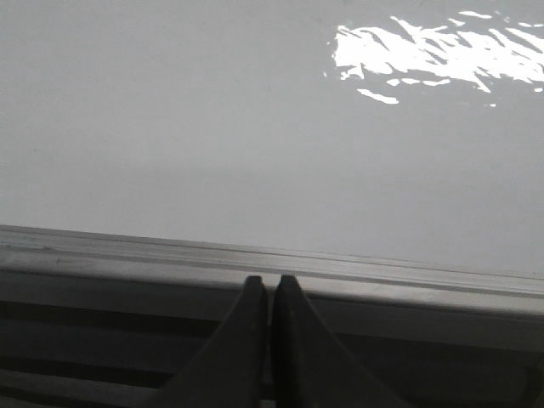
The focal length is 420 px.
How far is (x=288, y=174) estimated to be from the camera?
18.6 centimetres

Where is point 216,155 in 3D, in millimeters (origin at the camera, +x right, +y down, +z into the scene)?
(-25, -14, 188)

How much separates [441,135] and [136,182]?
0.138 meters

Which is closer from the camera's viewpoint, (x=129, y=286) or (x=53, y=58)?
(x=129, y=286)

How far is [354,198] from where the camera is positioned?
0.605 ft

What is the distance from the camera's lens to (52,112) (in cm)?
19.2

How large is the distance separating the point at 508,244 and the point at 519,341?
0.039 meters

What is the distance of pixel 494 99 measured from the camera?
188 millimetres

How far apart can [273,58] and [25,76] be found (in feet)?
0.374

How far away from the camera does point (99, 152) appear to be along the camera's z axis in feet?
0.624

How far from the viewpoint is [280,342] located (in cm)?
9.6

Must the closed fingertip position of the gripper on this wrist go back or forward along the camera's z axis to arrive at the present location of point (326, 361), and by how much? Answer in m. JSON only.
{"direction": "back", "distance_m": 0.042}

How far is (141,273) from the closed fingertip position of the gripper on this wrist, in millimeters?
75

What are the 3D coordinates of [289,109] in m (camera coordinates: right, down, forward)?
(0.008, -0.035, 0.189)

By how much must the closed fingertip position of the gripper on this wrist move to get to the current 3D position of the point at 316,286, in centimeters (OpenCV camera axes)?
(1.9, 0.8, 5.8)

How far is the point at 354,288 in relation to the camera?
0.176m

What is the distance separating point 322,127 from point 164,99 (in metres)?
0.073

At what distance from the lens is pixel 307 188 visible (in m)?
0.185

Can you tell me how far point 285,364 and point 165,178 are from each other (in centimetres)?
11.9

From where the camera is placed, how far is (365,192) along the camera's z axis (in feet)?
0.606

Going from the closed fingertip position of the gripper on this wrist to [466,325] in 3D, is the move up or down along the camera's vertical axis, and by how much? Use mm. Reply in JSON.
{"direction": "down", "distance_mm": 23}

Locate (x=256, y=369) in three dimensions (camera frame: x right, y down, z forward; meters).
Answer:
(-0.003, 0.031, 0.071)

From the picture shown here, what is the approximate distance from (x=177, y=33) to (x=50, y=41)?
5.8 cm
